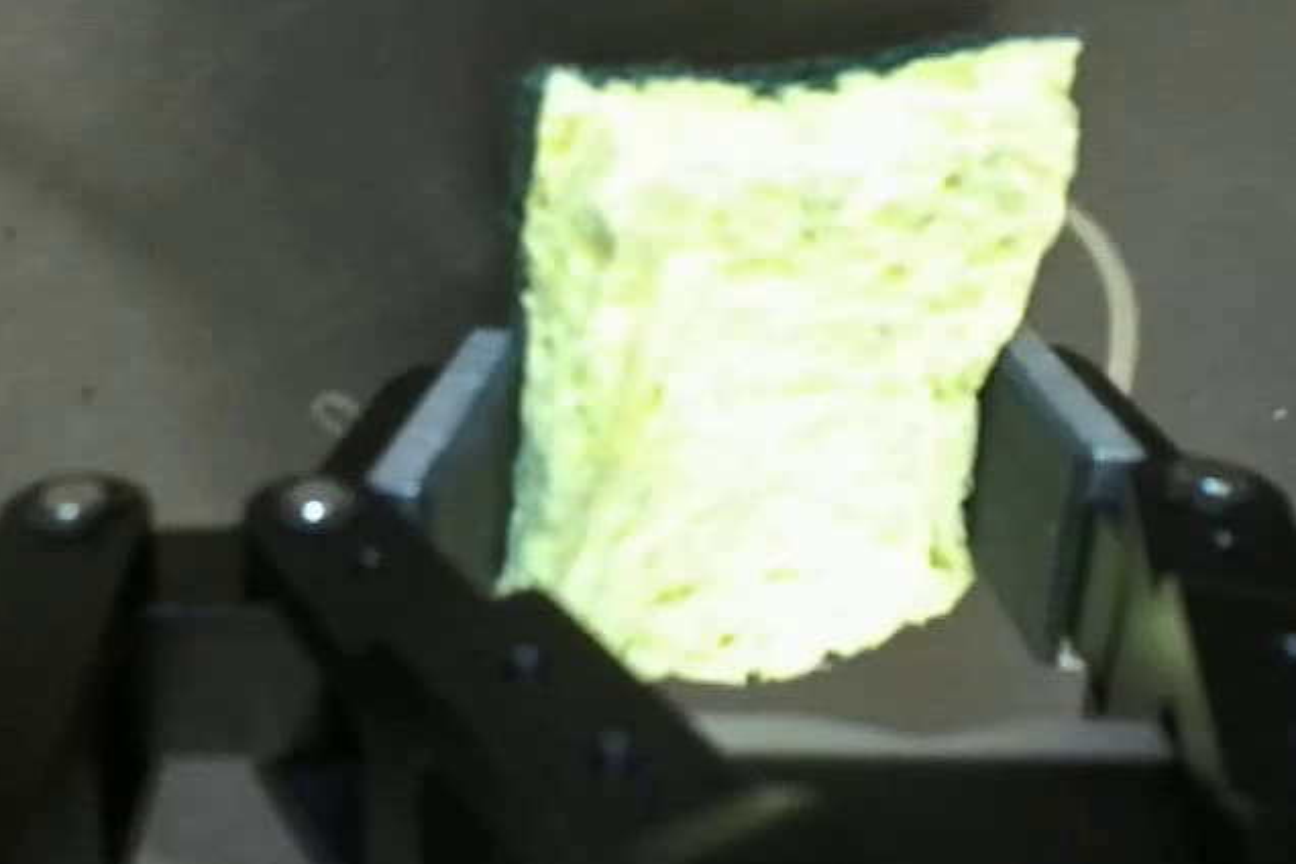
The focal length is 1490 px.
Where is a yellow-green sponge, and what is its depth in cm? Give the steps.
Pixel: (787, 349)
Edge pixels: (521, 340), (991, 367)
Size in the image = √((991 - 521)² + (367 - 340)²) = 471 px
True size ≈ 4.6 cm
Depth = focal length × true size / size in the image = 1490 × 4.6 / 471 = 14.6 cm
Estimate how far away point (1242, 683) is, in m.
0.095
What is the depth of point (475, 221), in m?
0.157
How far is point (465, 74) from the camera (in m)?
0.148
